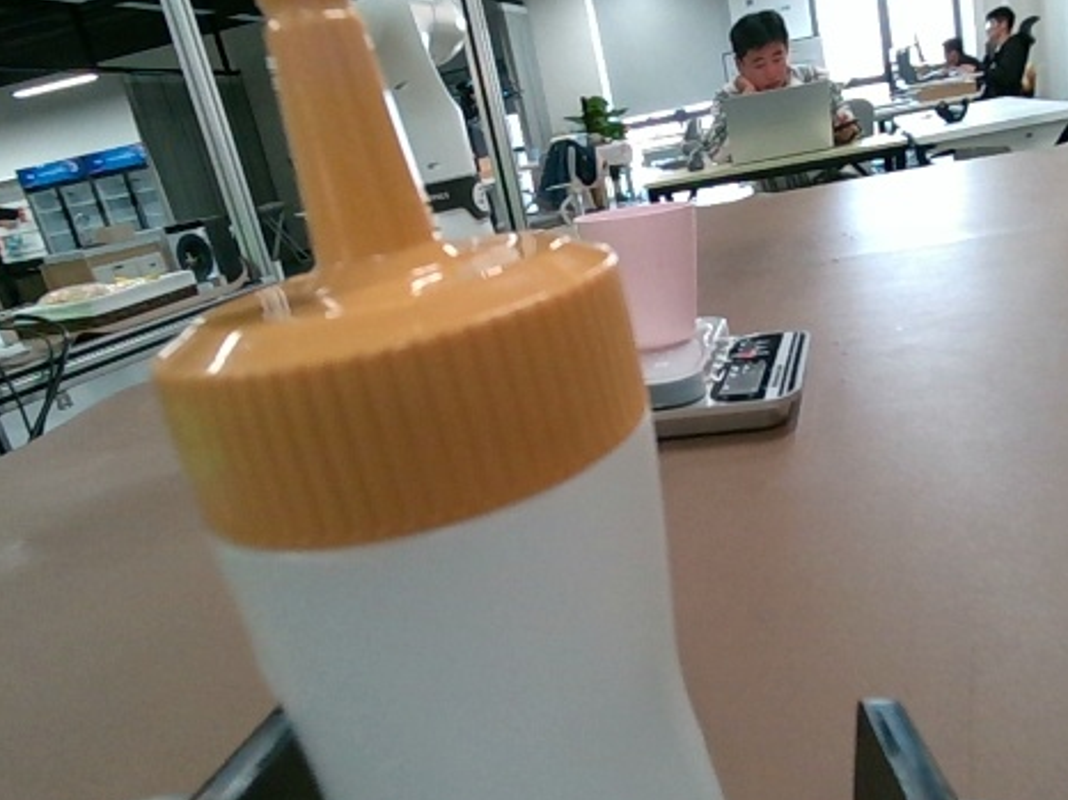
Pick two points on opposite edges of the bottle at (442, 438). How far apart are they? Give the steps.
Physical size ≈ 4.8 cm
Edges: (196, 497), (644, 390)
Apparent size = √((644 − 196)² + (497 − 390)²) = 461 px
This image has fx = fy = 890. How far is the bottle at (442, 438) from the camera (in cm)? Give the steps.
Depth = focal length × physical size ÷ apparent size = 890 × 4.8 ÷ 461 = 9.3 cm
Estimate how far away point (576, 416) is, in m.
0.09
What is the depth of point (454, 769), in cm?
9.5
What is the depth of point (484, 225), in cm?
113.1
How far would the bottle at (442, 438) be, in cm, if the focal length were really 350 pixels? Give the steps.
Depth = focal length × physical size ÷ apparent size = 350 × 4.8 ÷ 461 = 3.6 cm
